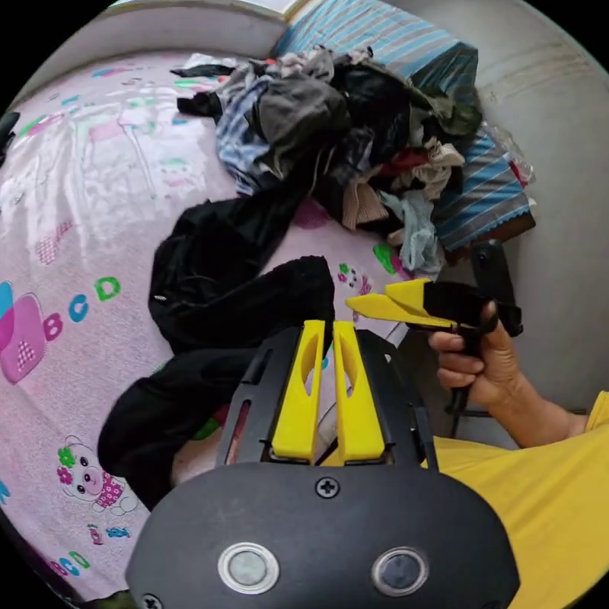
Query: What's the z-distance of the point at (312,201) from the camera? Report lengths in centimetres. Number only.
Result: 70.2
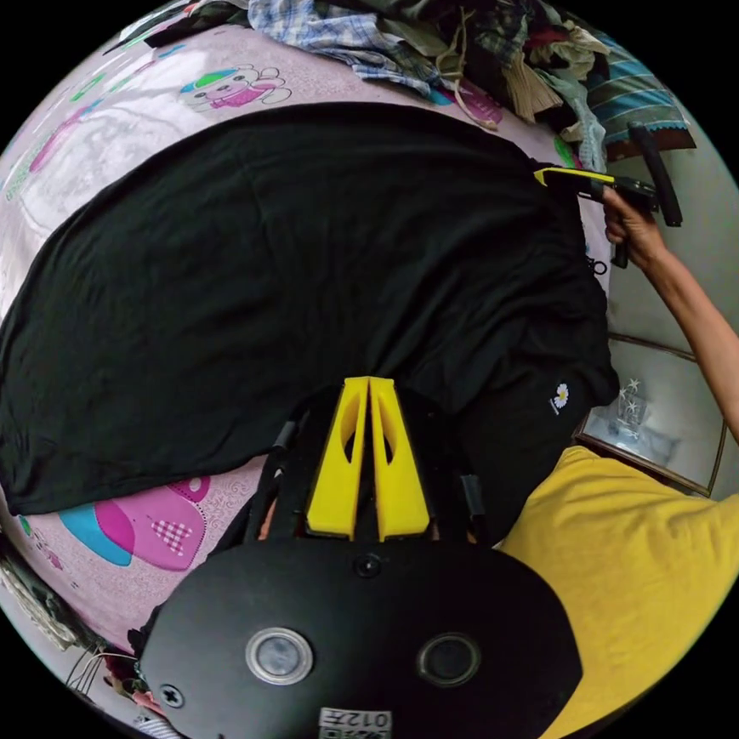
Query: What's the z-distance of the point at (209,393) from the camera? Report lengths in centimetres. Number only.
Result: 16.9
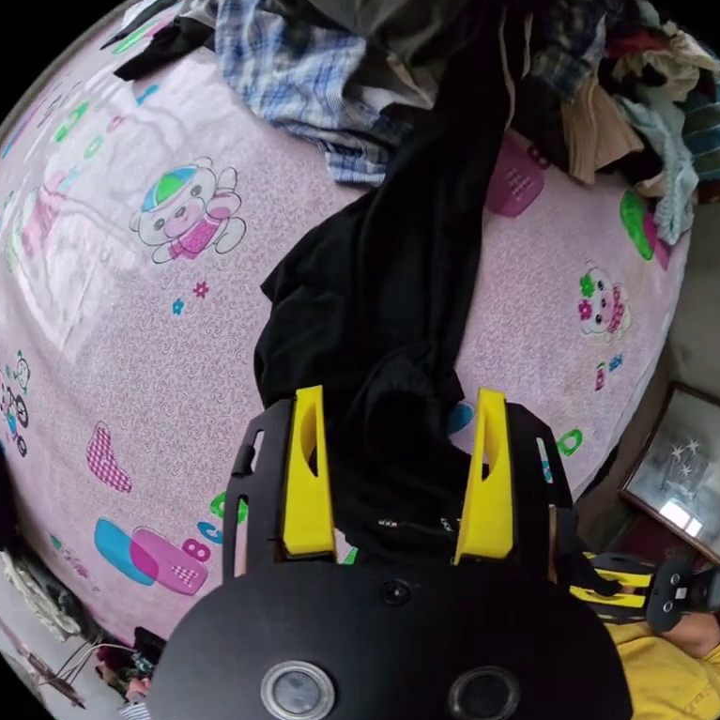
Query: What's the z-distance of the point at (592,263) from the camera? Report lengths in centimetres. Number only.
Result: 30.0
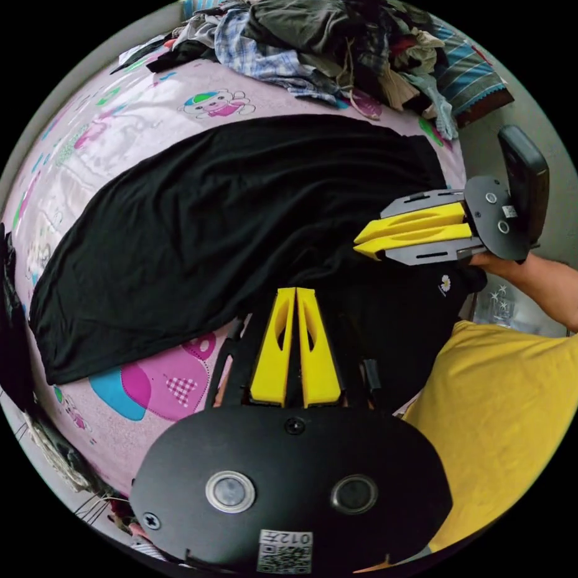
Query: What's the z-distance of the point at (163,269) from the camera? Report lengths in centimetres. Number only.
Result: 20.3
